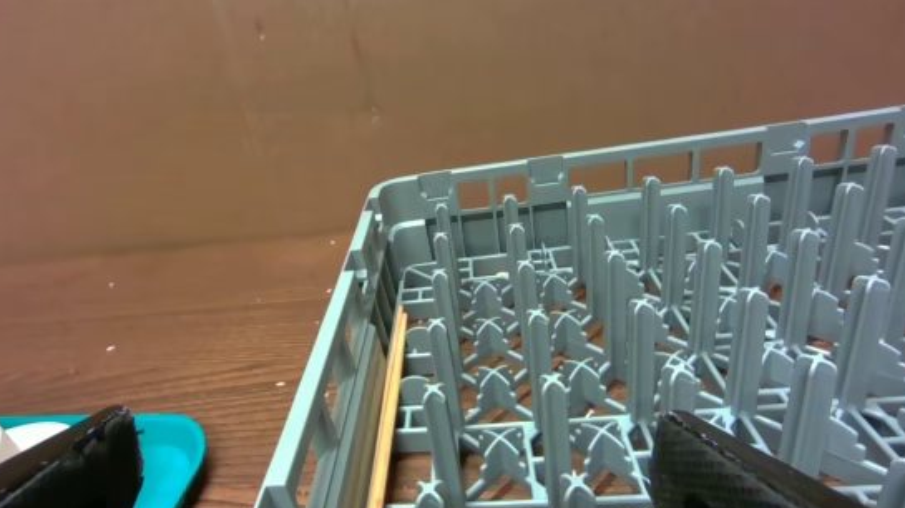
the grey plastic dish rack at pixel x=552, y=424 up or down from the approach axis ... Down.
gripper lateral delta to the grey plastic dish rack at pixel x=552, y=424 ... Right by 7.3 cm.
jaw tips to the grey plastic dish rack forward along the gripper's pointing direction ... 12.0 cm.
